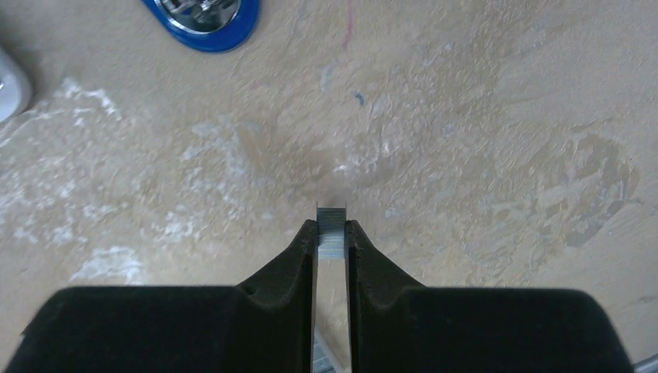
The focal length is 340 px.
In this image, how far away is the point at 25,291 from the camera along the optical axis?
0.512 feet

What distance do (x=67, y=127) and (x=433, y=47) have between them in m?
0.15

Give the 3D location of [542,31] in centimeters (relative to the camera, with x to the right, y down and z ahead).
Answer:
(9.3, -7.2, 14.9)

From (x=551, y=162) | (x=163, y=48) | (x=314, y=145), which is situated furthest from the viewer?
(x=551, y=162)

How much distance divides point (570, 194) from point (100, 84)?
238 mm

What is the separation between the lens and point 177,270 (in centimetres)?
16.6

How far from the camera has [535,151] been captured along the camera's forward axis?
0.576 ft

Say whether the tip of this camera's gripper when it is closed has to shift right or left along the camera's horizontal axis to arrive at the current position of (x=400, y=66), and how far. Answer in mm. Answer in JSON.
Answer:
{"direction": "right", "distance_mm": 30}

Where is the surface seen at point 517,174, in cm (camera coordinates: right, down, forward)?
(9.8, -0.9, 18.0)

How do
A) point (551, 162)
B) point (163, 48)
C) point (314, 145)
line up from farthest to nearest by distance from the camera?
point (551, 162) → point (314, 145) → point (163, 48)

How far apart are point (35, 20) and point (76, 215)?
0.250 feet

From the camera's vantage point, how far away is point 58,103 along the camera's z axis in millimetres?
127

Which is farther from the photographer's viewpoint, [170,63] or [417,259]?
[417,259]

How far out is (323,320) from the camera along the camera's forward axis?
0.20 metres

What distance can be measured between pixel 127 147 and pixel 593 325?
0.16 meters

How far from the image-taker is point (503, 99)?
16.0 cm

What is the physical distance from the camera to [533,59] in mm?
154

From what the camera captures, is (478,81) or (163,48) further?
(478,81)

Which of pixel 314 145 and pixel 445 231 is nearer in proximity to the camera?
pixel 314 145

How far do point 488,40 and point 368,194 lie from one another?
87 millimetres

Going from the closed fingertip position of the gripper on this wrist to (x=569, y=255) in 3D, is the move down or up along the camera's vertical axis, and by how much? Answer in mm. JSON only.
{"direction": "down", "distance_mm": 25}

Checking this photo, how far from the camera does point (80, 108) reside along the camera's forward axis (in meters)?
0.13

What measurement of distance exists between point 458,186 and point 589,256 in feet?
0.39

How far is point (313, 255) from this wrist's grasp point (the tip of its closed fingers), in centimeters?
4.5

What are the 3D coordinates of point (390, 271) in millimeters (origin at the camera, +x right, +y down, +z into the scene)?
(15, 21, 89)

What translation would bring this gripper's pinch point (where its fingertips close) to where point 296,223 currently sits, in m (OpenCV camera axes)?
(-0.017, 0.000, 0.018)

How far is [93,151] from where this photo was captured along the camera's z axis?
0.14 meters
